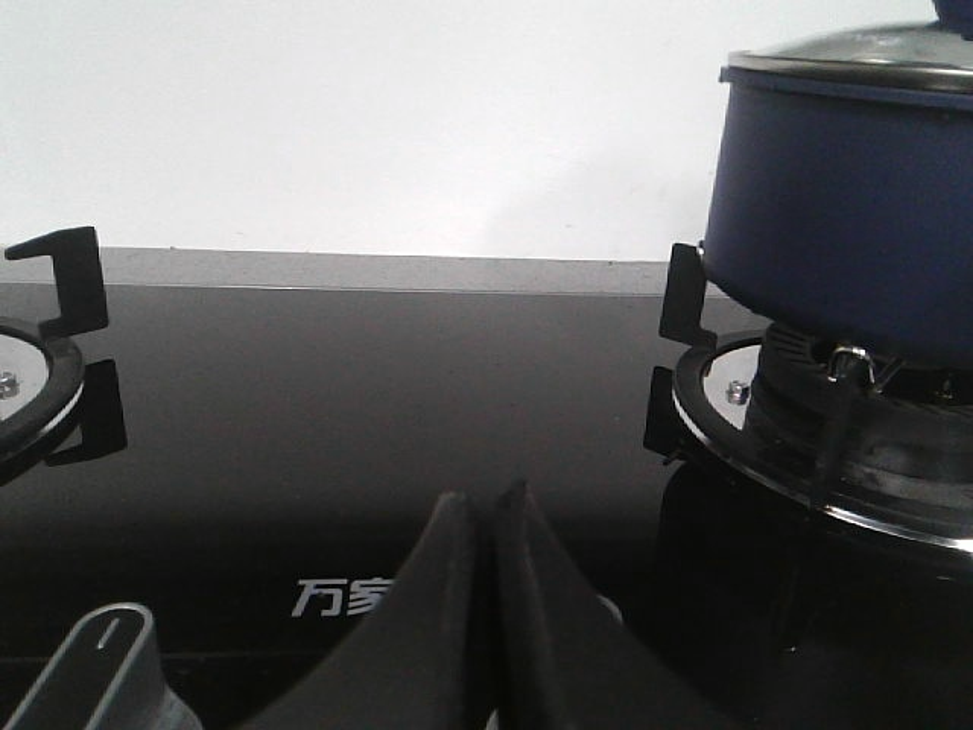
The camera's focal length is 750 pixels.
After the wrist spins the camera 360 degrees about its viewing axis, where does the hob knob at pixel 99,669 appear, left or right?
Left
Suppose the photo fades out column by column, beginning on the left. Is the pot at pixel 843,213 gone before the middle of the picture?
No
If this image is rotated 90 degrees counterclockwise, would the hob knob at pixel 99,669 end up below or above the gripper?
Below
